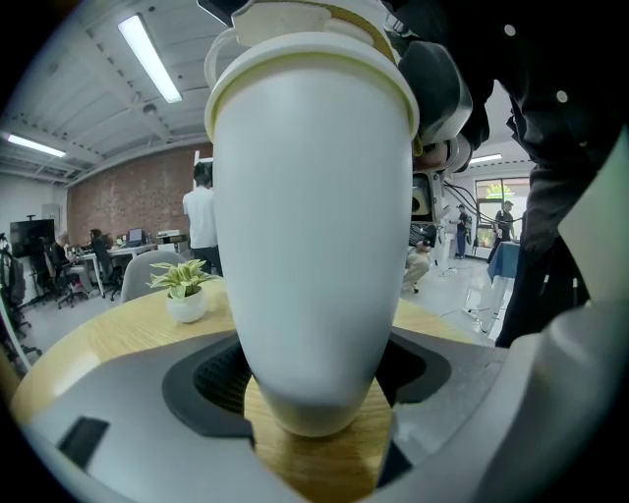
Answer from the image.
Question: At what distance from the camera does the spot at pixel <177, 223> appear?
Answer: 2082 millimetres

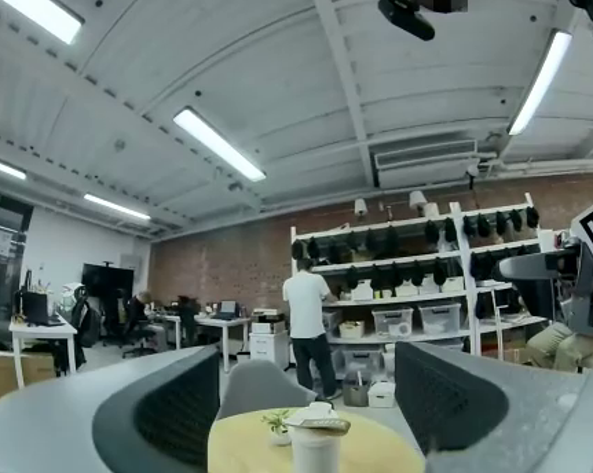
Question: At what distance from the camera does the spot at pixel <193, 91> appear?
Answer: 1697 millimetres

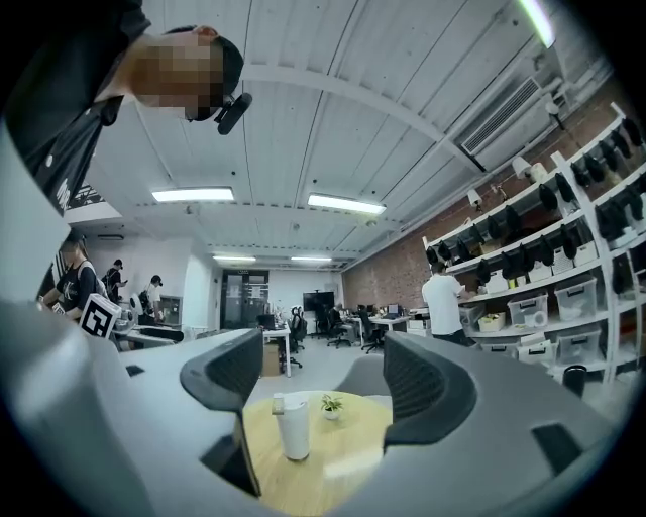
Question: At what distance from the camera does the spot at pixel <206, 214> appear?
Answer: 2655 millimetres

